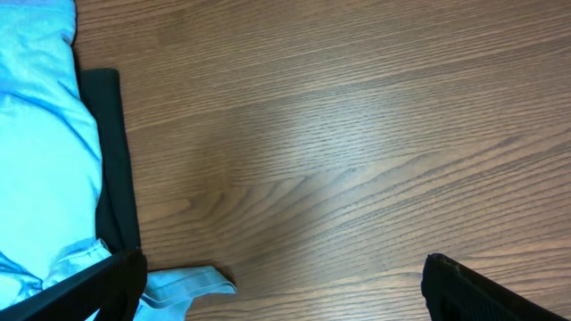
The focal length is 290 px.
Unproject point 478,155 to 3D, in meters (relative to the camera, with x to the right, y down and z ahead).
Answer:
(0.214, -0.006, 0.320)

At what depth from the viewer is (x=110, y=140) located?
0.319 meters

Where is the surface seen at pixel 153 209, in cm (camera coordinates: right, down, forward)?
(-15.0, 5.4, 32.4)

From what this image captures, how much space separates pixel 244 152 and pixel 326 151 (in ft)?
0.299

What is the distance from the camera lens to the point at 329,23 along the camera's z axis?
1.065ft

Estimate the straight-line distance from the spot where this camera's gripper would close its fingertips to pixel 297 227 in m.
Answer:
0.230

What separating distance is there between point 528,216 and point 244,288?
1.067 ft

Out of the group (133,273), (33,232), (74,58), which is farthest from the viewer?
(74,58)

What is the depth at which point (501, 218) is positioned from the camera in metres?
0.319

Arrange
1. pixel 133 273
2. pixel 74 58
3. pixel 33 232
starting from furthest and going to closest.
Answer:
pixel 74 58
pixel 33 232
pixel 133 273

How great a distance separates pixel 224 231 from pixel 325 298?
0.134 metres

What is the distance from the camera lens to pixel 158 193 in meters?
0.324

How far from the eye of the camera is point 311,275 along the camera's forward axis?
32.1cm

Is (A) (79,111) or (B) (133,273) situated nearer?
(B) (133,273)

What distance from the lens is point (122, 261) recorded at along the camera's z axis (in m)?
0.083

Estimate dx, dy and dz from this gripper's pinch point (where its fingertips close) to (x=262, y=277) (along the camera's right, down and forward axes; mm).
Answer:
(-25, 96, 226)

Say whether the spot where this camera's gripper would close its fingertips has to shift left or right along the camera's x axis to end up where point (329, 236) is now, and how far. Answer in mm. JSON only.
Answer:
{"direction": "right", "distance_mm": 49}

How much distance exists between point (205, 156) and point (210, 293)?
15.3 cm

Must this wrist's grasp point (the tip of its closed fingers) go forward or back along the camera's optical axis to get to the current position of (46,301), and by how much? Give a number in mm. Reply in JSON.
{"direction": "back", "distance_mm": 36}

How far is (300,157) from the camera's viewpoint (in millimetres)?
323

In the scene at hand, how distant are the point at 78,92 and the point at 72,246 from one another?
0.165 m

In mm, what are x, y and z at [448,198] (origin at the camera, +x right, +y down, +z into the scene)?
(180, 41, 320)

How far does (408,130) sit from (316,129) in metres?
0.102

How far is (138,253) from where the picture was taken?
0.302 feet

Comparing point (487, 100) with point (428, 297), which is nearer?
point (428, 297)

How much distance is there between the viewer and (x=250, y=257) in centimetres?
32.2

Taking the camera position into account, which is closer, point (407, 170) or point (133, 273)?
point (133, 273)
